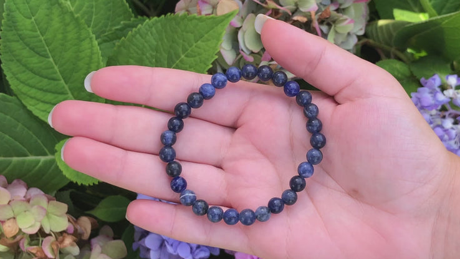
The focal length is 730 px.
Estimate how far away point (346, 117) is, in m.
0.327
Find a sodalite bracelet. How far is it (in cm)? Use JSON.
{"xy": [207, 95], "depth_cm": 33.6}
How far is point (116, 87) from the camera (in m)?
0.323
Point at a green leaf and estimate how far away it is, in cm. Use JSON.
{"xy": [174, 42], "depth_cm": 32.8}
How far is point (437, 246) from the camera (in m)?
0.341
